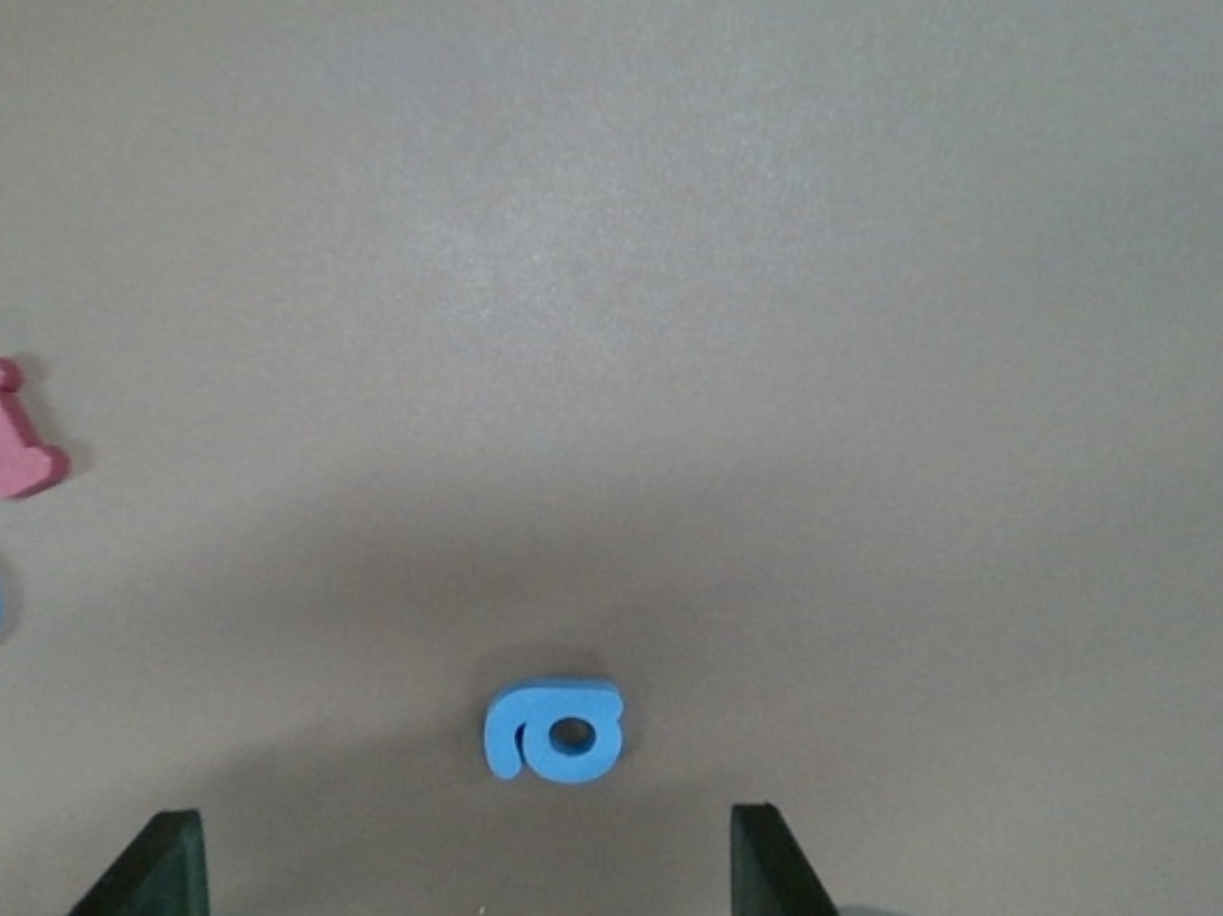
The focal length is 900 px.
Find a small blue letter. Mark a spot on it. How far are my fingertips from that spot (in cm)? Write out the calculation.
Where the fingertips would meet: at (470, 822), depth ~ 16.4 cm
Small blue letter: at (520, 723), depth ~ 22.4 cm
Forward = object depth - fingertip depth = 22.4 - 16.4 = 6.0 cm
Right of the fingertips ~ 0.9 cm
Down from the fingertips ~ -0.3 cm
Total distance = sqrt(forward**2 + right**2 + down**2) = sqrt(6.0**2 + 0.9**2 + (-0.3)**2) = 6.1 cm
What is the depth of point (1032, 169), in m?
0.213
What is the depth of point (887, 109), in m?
0.211
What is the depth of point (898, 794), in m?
0.231
